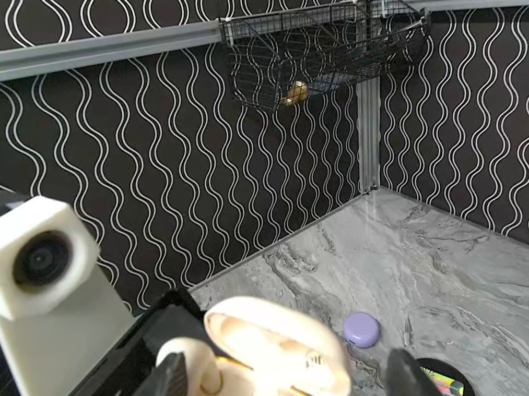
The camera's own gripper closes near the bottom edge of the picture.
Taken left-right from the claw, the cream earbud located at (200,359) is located 26 millimeters to the left.
